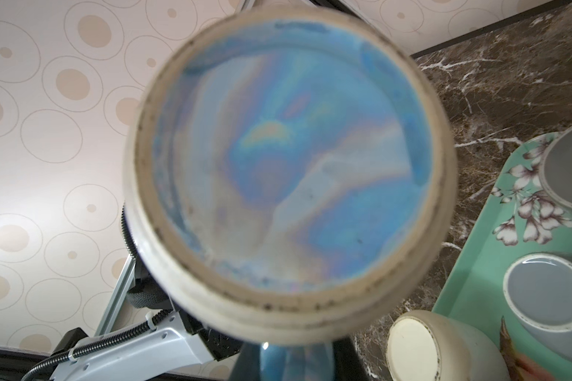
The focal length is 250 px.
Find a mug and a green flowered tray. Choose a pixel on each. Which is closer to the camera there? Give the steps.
Mug: pixel (445, 362), depth ≈ 23.2 cm
Green flowered tray: pixel (522, 225), depth ≈ 29.9 cm
Comparison: 23.2 < 29.9
Closer to the camera: mug
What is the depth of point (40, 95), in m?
0.498
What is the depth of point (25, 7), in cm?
46.7
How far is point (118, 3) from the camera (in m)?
0.512
